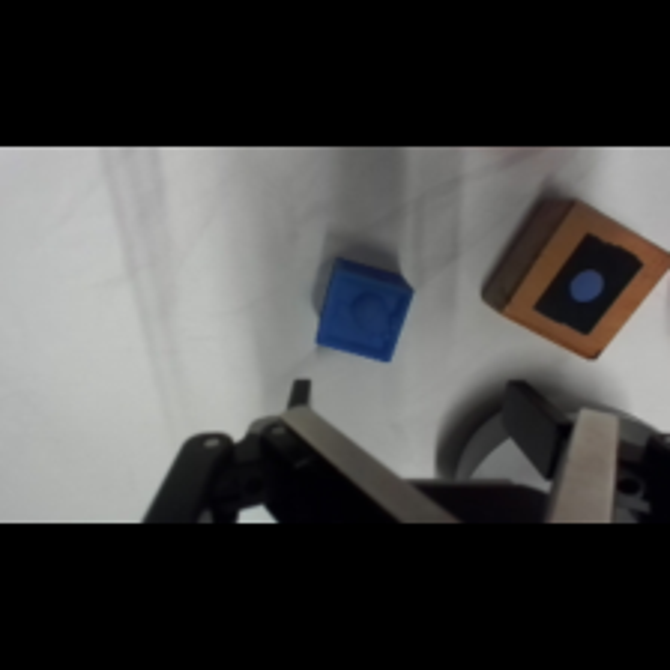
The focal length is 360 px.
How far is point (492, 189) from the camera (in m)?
0.267
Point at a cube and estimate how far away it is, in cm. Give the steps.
Pixel: (363, 309)
Opposite edges: (323, 300), (401, 321)
Apparent size = sqrt((401 - 323)^2 + (321 - 300)^2) = 81 px
Physical size: about 5.5 cm
Distance from the camera = focal length * physical size / apparent size = 360 * 5.5 / 81 = 24.4 cm
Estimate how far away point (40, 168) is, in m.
0.265
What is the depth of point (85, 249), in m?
0.284
